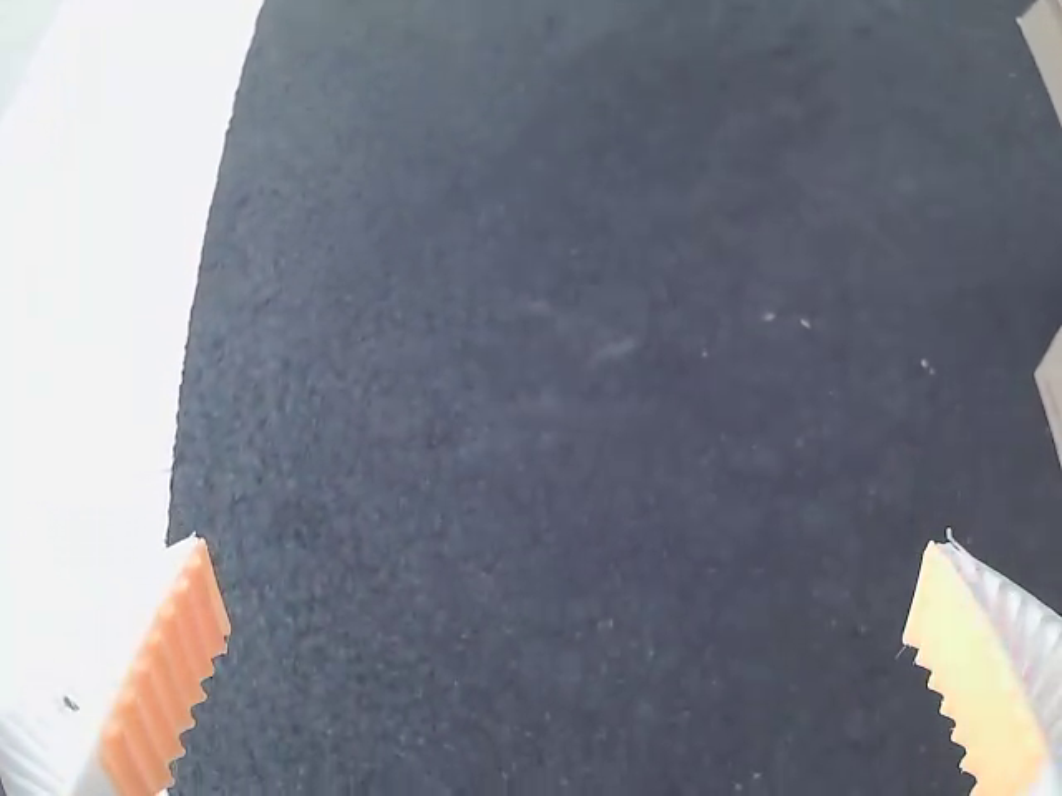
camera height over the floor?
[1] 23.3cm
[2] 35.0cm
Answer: [2] 35.0cm
